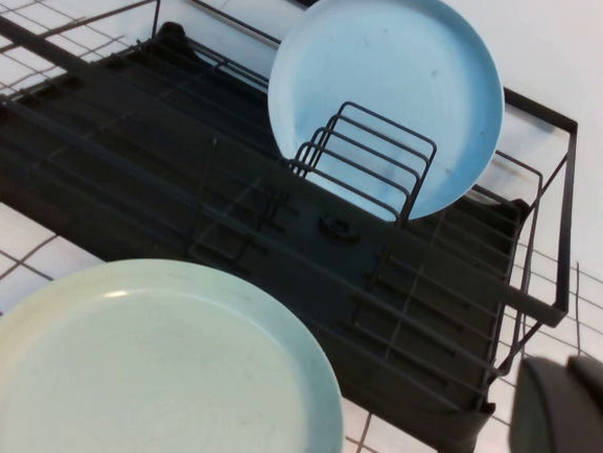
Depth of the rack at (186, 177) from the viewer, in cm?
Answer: 49.3 cm
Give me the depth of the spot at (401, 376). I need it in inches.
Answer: 15.5 in
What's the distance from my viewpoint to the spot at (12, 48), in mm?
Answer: 539 mm
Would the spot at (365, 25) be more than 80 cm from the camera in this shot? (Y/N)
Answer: N
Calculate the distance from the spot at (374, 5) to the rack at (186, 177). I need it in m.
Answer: 0.199 m
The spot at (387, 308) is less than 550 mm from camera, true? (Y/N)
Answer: Y
